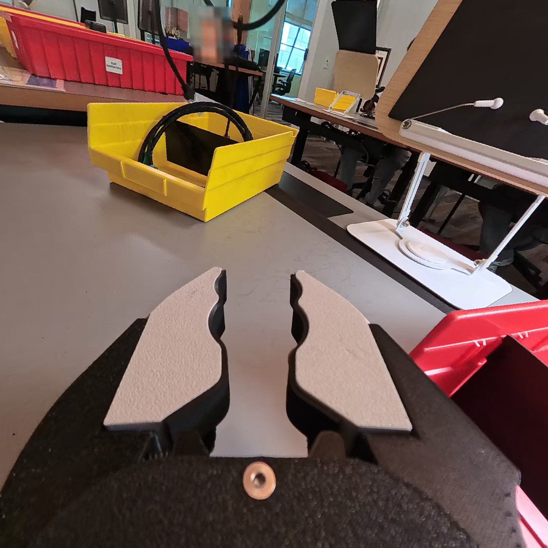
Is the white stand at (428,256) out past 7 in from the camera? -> Yes
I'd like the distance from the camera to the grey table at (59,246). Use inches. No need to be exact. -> Approximately 11 in
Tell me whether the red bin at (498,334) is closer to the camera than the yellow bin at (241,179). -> Yes
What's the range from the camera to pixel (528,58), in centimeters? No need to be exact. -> Approximately 32 cm
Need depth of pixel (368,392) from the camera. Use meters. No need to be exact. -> Approximately 0.07 m
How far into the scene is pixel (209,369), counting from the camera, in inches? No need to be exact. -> Approximately 3 in
